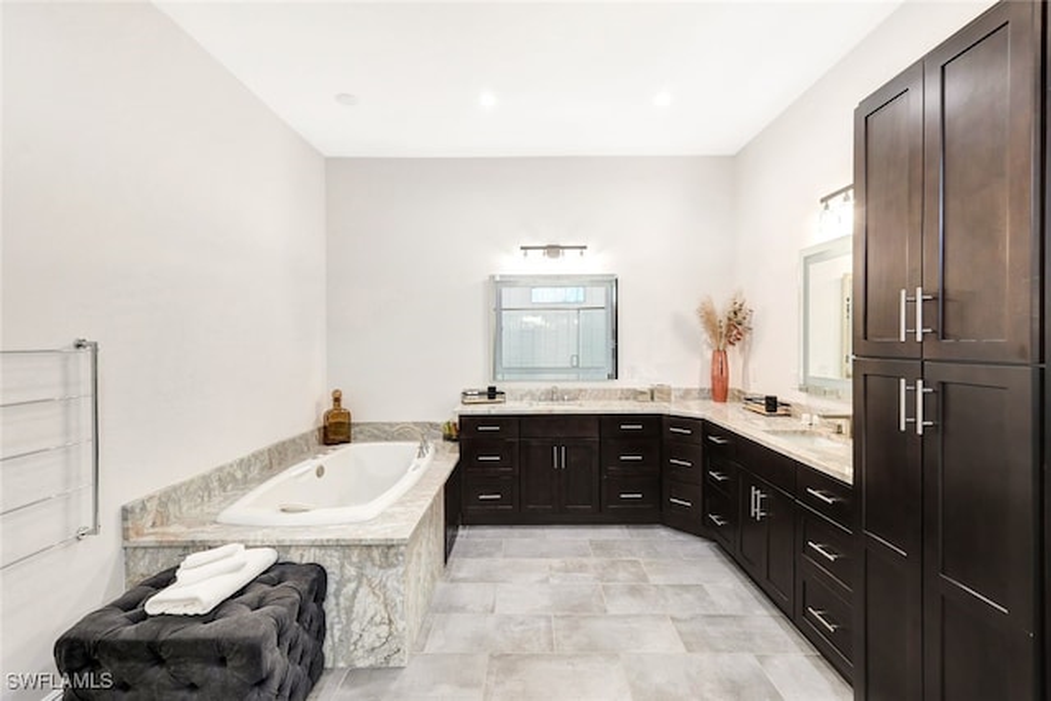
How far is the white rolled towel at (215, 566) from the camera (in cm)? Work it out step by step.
Edge pixels: (176, 579), (246, 559)
True span ≈ 26.7 cm
Span in pixels = √((246 − 176)² + (579 − 559)²) = 73 px
Focal length ≈ 500 px
Depth = focal length × true span ÷ span in pixels = 500 × 26.7 ÷ 73 = 182.9 cm
